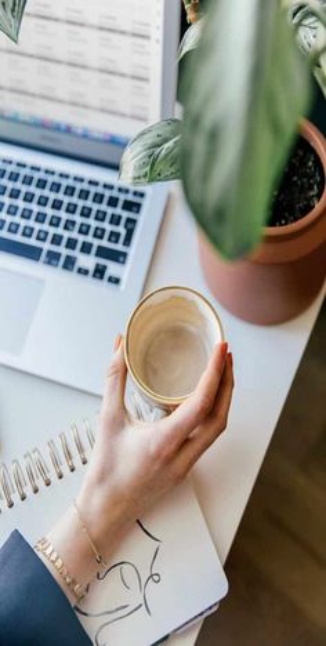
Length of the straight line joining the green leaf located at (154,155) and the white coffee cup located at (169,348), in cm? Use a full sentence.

In the real scene, the green leaf located at (154,155) and the white coffee cup located at (169,348) are separated by 15.7 centimeters, point to point.

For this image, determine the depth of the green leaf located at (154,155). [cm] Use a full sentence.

The camera is separated from the green leaf located at (154,155) by 94.6 centimeters.

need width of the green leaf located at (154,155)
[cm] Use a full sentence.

To fit around the green leaf located at (154,155), the fingers should spread 5.5 centimeters.

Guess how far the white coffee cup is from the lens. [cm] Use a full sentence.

The depth at the white coffee cup is 102.9 centimeters.

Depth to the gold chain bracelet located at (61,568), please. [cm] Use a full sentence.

The range from the camera to the gold chain bracelet located at (61,568) is 100.6 centimeters.

